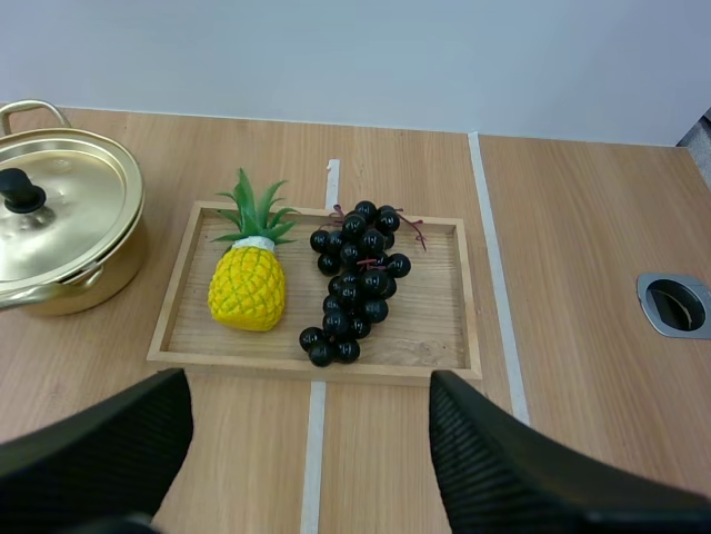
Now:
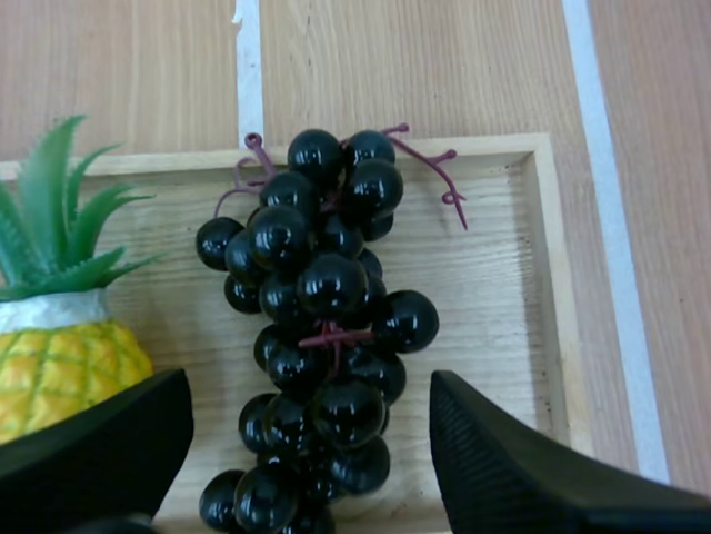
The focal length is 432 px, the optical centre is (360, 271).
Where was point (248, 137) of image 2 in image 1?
[335, 205]
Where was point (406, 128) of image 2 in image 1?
[402, 210]
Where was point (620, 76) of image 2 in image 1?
[499, 208]
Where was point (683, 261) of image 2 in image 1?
[528, 284]
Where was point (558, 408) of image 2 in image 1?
[464, 328]
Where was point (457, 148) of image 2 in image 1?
[423, 220]
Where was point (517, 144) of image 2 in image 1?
[449, 221]
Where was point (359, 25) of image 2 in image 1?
[384, 175]
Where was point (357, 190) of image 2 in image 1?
[382, 220]
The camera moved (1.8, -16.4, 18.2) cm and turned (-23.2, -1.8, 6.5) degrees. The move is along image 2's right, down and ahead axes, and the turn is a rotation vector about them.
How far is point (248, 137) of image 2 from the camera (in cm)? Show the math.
In image 1: (335, 205)
Lens distortion: small
With the camera's turn undone = (335, 205) rotated by (23.2, 1.8, -6.5) degrees = (326, 6)
Disparity in y = 6 − 137 = -131 px
Pixels from centre = 6 − 271 = -265 px
Depth = (focal length × move down − pixels from centre × move ahead) / disparity = (432 × (-16.4) − (-265) × 18.2) / (-131) = (-7084.8 − (-4823)) / (-131) = -2261.8 / (-131) = 17.3 cm
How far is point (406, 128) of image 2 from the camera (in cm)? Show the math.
In image 1: (402, 210)
Lens distortion: small
With the camera's turn undone = (402, 210) rotated by (23.2, 1.8, -6.5) degrees = (404, 2)
Disparity in y = 2 − 128 = -126 px
Pixels from centre = 2 − 271 = -269 px
Depth = (focal length × move down − pixels from centre × move ahead) / disparity = (432 × (-16.4) − (-269) × 18.2) / (-126) = (-7084.8 − (-4895.8)) / (-126) = -2189 / (-126) = 17.4 cm
